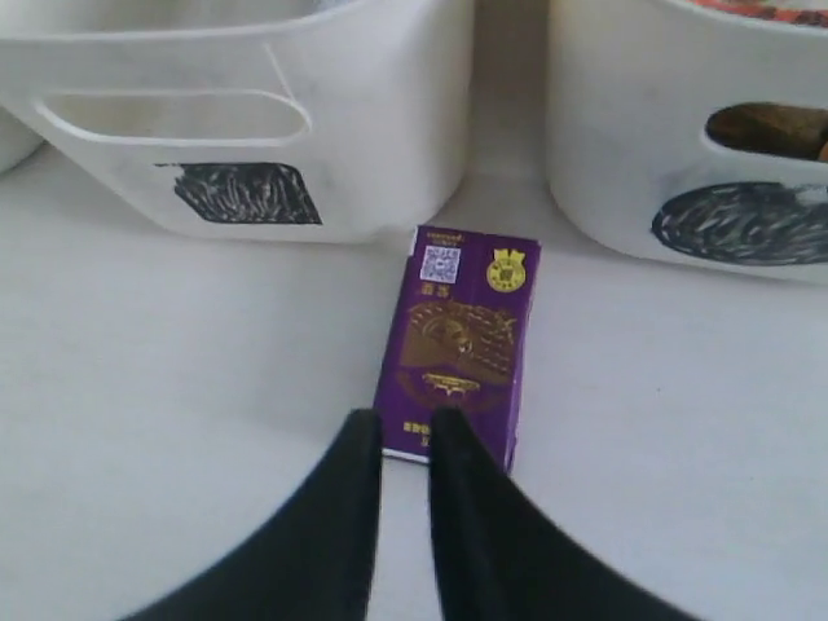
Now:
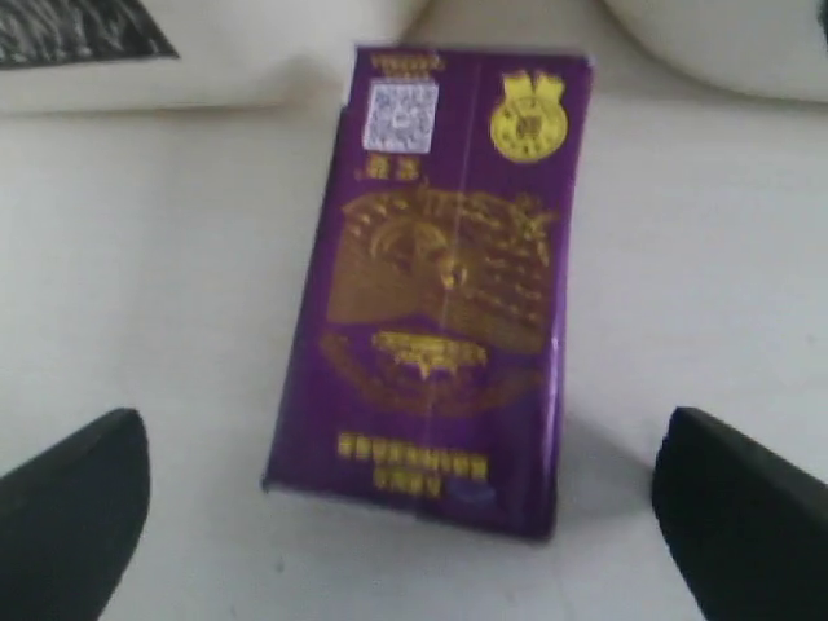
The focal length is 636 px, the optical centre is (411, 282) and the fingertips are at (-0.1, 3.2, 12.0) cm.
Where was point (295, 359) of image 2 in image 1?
[381, 383]
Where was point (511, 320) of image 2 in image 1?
[493, 370]
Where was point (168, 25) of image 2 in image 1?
[322, 212]
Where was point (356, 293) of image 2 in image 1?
[414, 352]
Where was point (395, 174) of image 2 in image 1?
[436, 293]
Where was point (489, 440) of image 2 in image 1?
[481, 426]
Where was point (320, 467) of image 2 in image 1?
[394, 437]
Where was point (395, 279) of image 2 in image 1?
[434, 346]
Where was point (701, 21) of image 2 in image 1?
[600, 220]
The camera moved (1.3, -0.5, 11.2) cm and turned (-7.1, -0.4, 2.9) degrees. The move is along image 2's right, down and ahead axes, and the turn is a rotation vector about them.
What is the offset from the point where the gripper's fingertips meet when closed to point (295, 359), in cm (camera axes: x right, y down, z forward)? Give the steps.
In image 1: (381, 383)
Lens distortion: small
Without the rotation = (381, 383) rotated by (7.1, 0.4, -2.9) degrees = (389, 305)
Disparity in x = 389 - 295 = 94 px
Pixels from centre = 389 - 411 = -22 px
Depth = (focal length * move right - pixels from centre * move ahead) / disparity = (636 * 1.3 - (-22) * 11.2) / 94 = (826.8 - (-246.4)) / 94 = 1073.2 / 94 = 11.4 cm
Right of the camera = (x - centre x) * depth / focal length = (295 - 411) * 11.4 / 636 = -2.1 cm
Down from the camera = (y - centre y) * depth / focal length = (359 - 282) * 11.4 / 636 = 1.4 cm
Offset = (right, down, depth) - fingertips = (-2.1, 1.4, 11.4) - (-0.1, 3.2, 12.0) = (-2.0, -1.8, -0.6) cm
If I closed now, would that point be between the fingertips? no
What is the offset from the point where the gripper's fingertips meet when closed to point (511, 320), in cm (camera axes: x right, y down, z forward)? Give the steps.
In image 1: (493, 370)
Lens distortion: small
Without the rotation = (493, 370) rotated by (7.1, 0.4, -2.9) degrees = (499, 286)
Disparity in y = 286 - 320 = -34 px
Pixels from centre = 286 - 282 = 4 px
Depth = (focal length * move down - pixels from centre * move ahead) / disparity = (636 * (-0.5) - 4 * 11.2) / (-34) = (-318 - 44.8) / (-34) = -362.8 / (-34) = 10.7 cm
Right of the camera = (x - centre x) * depth / focal length = (511 - 411) * 10.7 / 636 = 1.7 cm
Down from the camera = (y - centre y) * depth / focal length = (320 - 282) * 10.7 / 636 = 0.6 cm
Offset = (right, down, depth) - fingertips = (1.7, 0.6, 10.7) - (-0.1, 3.2, 12.0) = (1.8, -2.6, -1.3) cm
If I closed now, would that point be between the fingertips? no
